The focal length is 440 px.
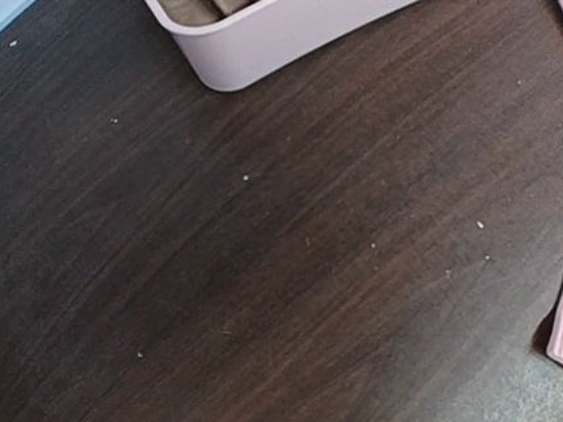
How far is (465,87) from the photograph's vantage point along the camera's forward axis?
11.23 inches

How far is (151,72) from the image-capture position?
30.9cm

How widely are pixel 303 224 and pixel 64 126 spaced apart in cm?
19.7

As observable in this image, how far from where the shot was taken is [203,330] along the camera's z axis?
25.6 centimetres

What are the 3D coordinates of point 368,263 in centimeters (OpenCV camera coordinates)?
(5.2, 3.2, 25.9)

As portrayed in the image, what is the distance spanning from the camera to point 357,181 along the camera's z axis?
10.74 inches

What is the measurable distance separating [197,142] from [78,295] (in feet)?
0.422

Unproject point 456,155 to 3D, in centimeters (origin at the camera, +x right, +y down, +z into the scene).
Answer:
(11.5, -3.8, 27.2)

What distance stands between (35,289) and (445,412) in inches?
11.13

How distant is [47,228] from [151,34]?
0.540 ft

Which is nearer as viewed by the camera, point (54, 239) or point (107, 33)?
point (54, 239)

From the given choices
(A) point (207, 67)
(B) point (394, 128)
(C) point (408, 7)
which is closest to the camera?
(A) point (207, 67)

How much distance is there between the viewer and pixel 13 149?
0.305 m

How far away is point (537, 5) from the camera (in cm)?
30.3

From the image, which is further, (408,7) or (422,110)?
(408,7)

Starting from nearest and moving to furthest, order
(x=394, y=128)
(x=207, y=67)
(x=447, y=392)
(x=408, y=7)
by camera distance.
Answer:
(x=447, y=392)
(x=207, y=67)
(x=394, y=128)
(x=408, y=7)

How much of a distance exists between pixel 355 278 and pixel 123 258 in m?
0.149

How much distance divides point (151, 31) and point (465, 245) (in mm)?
280

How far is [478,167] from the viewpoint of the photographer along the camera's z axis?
0.269 m

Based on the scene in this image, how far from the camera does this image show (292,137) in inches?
11.20

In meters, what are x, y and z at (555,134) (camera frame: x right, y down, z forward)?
(0.196, -0.060, 0.271)

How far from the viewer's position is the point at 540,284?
0.803ft

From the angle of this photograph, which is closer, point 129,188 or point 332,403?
point 332,403
